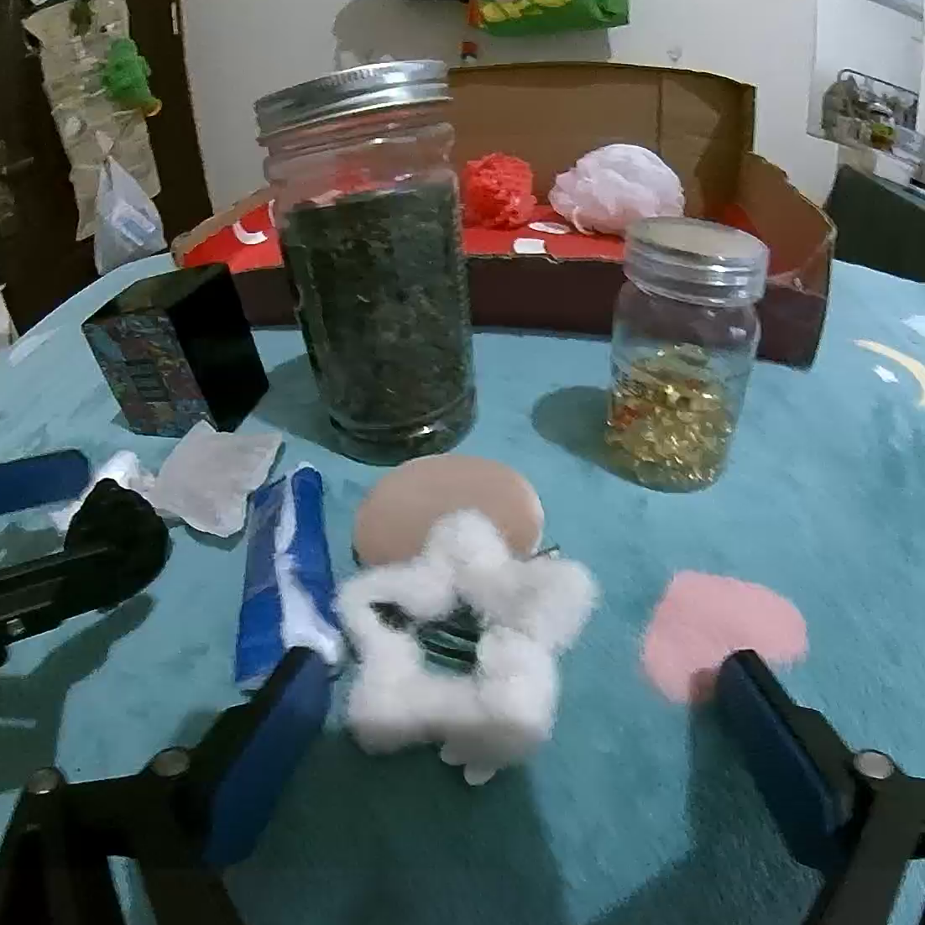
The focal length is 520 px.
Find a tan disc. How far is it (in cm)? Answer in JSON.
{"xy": [395, 519], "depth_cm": 14.5}
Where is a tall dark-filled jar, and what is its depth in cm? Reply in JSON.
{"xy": [357, 170], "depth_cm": 10.6}
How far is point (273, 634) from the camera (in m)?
0.112
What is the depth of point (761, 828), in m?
0.088
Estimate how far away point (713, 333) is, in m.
0.124
